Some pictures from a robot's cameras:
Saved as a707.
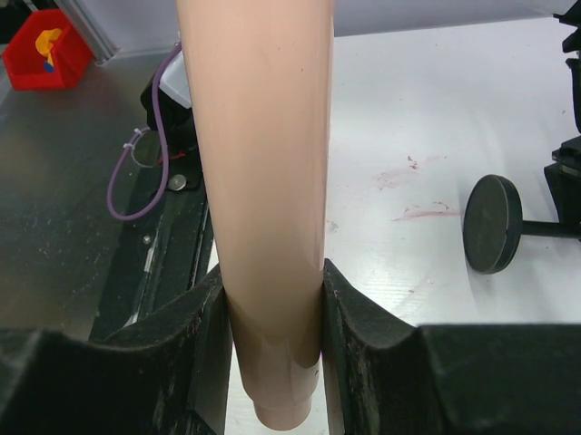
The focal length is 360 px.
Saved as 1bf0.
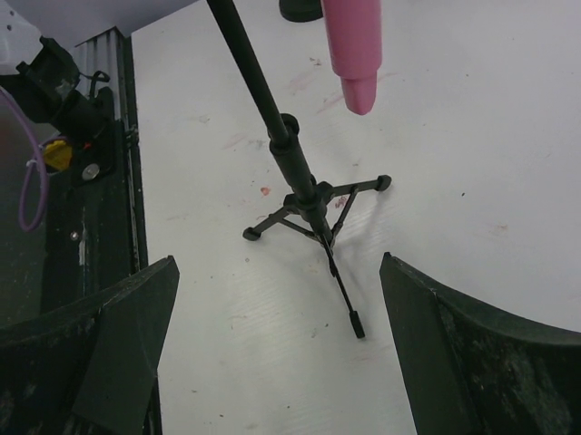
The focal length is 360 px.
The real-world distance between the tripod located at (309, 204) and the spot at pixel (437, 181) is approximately 6 inches.
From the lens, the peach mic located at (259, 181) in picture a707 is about 3 inches away.
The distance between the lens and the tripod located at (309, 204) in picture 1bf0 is 11 inches.
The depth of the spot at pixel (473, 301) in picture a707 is 16 inches.
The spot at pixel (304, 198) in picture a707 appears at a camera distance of 3 inches.
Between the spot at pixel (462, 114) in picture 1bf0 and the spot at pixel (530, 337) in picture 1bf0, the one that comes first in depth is the spot at pixel (530, 337) in picture 1bf0.
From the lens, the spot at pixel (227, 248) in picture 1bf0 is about 16 inches away.
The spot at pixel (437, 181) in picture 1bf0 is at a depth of 14 inches.
